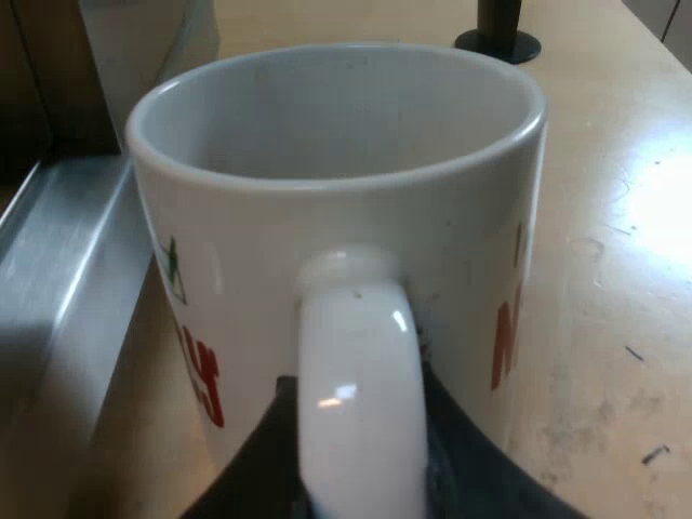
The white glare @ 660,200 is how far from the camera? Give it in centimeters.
27.9

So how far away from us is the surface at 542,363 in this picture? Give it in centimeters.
21.0

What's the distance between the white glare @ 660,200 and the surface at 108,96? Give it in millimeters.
218

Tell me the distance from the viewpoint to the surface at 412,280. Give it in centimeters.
12.6

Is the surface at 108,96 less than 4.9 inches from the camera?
no

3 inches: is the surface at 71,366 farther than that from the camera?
yes

